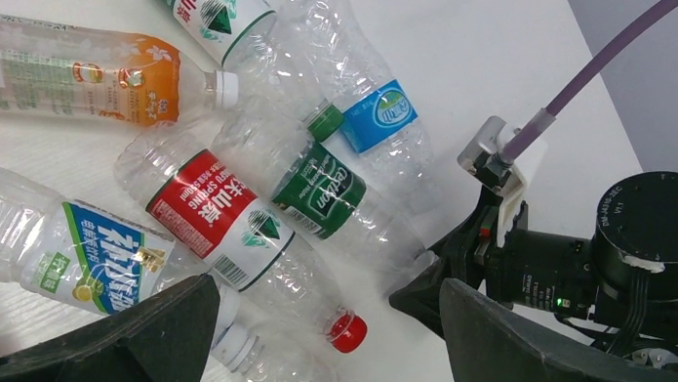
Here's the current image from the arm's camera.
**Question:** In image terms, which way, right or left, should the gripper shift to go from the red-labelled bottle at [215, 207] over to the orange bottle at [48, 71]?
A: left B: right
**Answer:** A: left

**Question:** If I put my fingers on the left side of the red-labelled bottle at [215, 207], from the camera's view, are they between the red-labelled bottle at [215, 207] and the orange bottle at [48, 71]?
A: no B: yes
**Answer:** B: yes

